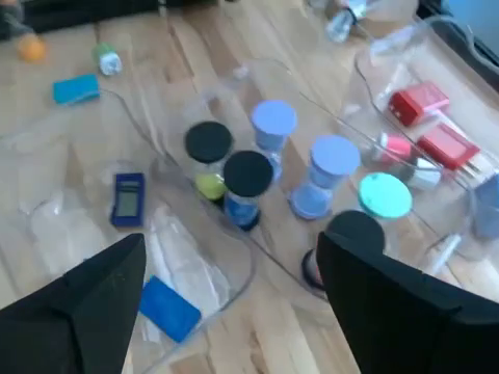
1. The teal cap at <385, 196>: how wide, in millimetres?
My estimate is 45 millimetres.
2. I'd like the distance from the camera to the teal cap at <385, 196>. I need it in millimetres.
The camera is 288 millimetres from the teal cap at <385, 196>.
